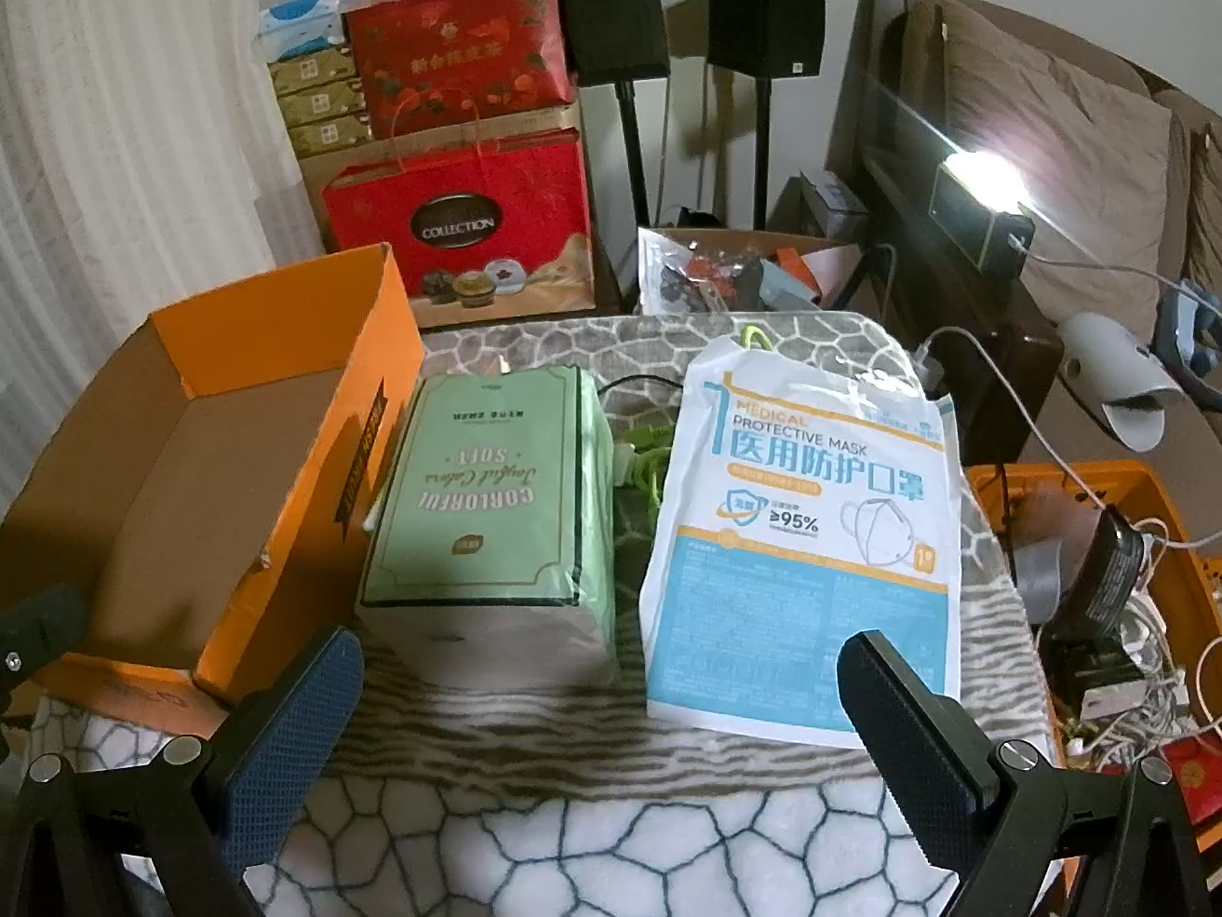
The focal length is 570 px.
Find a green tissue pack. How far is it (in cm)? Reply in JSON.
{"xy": [490, 517], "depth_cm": 20.1}
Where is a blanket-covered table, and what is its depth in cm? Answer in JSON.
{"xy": [616, 852], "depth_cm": 17.9}
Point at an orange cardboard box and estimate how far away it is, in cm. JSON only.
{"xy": [179, 517], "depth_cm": 31.3}
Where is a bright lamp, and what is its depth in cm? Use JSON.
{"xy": [984, 182], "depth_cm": 46.4}
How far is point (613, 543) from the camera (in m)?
0.255
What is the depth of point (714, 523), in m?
0.226
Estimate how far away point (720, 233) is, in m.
0.772
